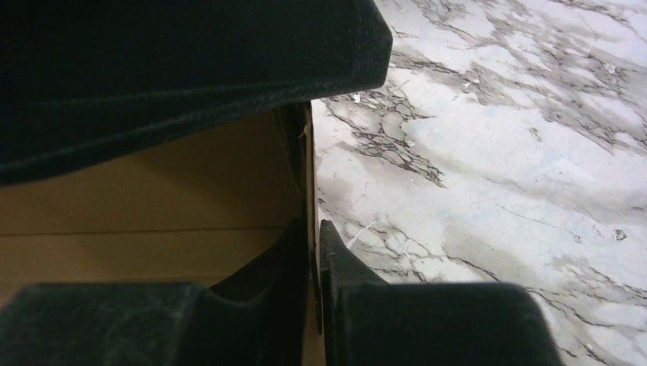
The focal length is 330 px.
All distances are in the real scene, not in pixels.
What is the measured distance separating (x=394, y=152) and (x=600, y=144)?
14.1cm

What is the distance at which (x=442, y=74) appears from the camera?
26.1cm

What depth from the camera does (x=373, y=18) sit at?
0.068m

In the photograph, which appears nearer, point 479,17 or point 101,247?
point 101,247

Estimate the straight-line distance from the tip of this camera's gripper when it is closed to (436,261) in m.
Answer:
0.081

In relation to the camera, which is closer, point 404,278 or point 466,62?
point 404,278

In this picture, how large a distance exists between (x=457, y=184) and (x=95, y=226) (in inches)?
8.43

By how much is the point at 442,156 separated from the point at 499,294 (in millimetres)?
200

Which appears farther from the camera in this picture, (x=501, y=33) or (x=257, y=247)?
(x=501, y=33)

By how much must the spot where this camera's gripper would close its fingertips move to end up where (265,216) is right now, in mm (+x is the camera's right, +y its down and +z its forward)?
(-27, -2, 27)

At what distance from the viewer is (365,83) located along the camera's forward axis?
7.6 cm

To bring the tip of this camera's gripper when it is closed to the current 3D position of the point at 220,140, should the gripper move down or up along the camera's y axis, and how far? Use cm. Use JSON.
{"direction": "up", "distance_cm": 3.8}

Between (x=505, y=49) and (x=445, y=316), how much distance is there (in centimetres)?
30.7

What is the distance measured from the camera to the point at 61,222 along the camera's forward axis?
7.09 inches

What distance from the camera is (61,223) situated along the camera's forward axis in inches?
7.11

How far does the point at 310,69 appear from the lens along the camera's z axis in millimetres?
66

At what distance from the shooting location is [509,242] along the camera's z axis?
19.0 centimetres

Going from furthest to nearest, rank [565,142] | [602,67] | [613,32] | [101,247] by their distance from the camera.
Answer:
[613,32], [602,67], [565,142], [101,247]

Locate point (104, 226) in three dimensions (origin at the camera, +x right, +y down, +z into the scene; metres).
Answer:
(-0.122, 0.023, 0.182)

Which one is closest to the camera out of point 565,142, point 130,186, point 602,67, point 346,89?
point 346,89

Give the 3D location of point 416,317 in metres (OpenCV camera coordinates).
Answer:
(0.009, 0.013, 0.031)

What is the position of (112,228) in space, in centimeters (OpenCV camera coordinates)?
(-11.8, 2.4, 18.3)

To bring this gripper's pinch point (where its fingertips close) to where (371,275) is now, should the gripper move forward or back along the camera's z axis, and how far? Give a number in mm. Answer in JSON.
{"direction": "back", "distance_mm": 66}

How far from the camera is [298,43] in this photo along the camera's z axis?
0.061m

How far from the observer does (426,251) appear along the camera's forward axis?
0.619ft

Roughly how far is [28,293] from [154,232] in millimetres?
165
